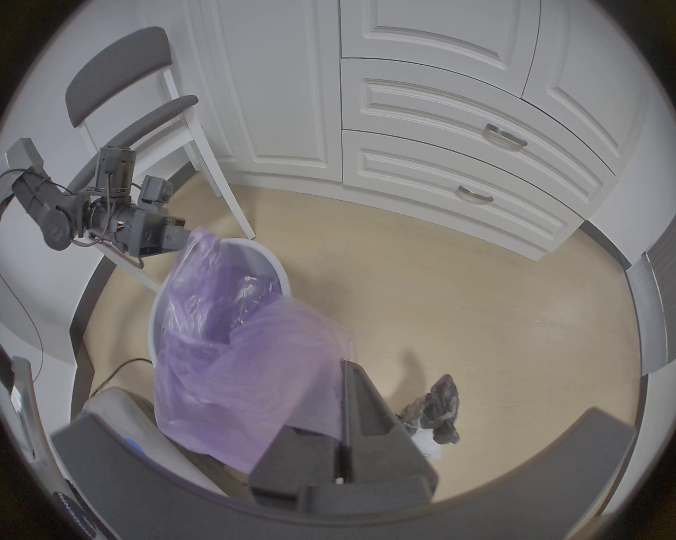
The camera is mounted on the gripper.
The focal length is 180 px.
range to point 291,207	64.5 centimeters.
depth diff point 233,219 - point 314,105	26.0 centimeters.
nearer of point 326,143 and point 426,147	Point 426,147.
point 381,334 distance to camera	40.7 centimeters.
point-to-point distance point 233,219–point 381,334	65.3 centimeters.
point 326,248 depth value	54.2 centimeters.
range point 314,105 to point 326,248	40.5 centimeters.
